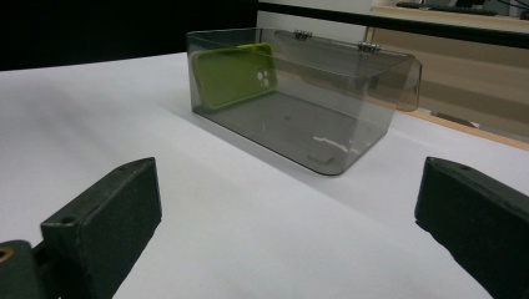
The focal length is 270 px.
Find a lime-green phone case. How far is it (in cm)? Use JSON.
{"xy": [236, 77], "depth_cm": 28.5}
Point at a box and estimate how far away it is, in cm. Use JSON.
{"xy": [306, 91], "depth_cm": 23.6}
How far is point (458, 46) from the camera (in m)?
1.154
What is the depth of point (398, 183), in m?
0.258
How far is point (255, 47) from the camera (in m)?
0.414
